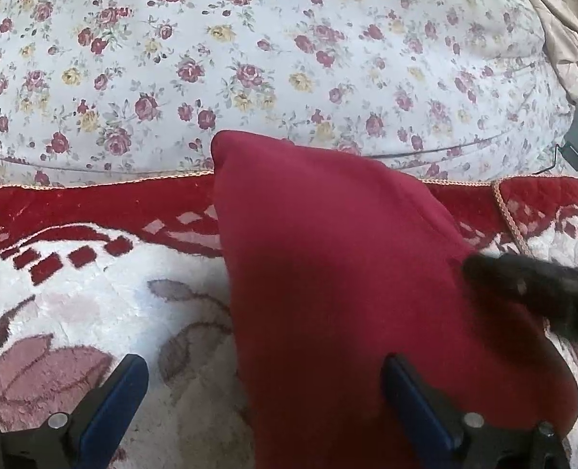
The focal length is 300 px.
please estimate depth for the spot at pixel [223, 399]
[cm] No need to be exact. Roughly 13 cm from the viewpoint.
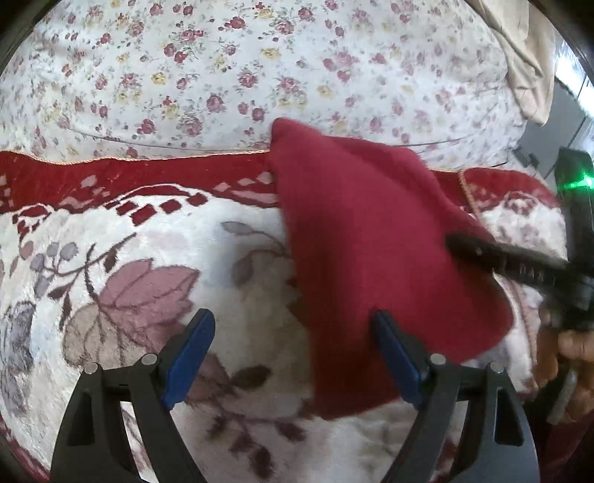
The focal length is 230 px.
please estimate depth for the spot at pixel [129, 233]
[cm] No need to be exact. Roughly 18 cm from the viewpoint.
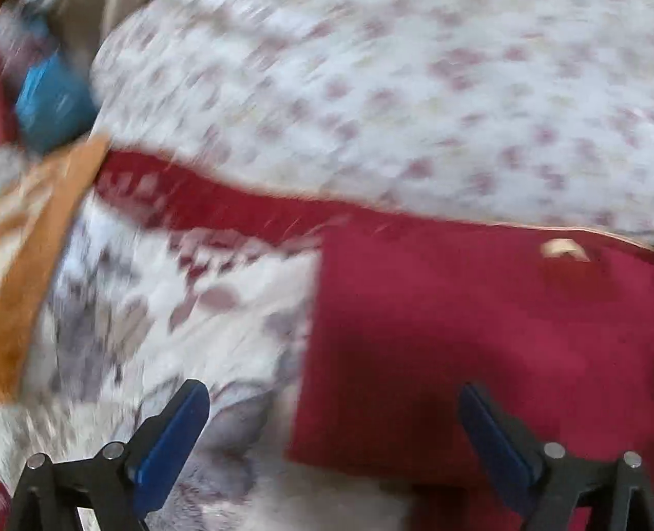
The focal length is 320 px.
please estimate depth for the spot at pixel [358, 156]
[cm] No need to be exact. Roughly 36 cm from the viewpoint.
